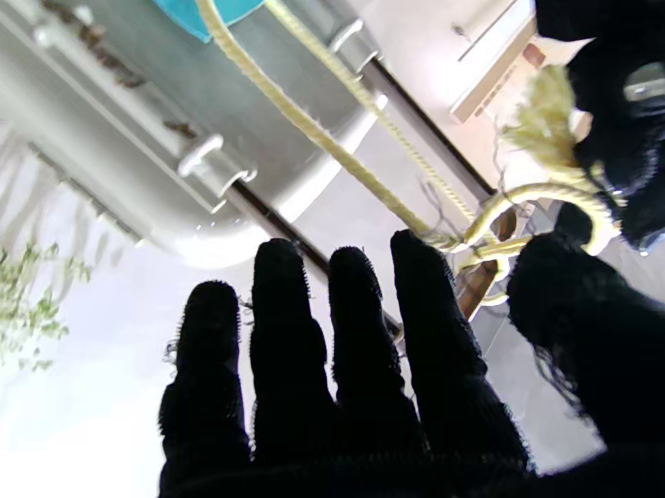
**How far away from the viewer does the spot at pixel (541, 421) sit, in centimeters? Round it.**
57 centimeters

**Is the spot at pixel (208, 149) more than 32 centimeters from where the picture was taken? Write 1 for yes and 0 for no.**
0

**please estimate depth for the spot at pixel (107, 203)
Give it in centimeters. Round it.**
18 centimeters

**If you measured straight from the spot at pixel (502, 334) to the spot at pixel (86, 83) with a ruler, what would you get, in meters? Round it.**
0.56 meters

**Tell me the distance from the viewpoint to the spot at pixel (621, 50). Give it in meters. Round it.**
0.12 meters

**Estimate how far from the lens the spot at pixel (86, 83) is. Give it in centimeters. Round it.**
16 centimeters

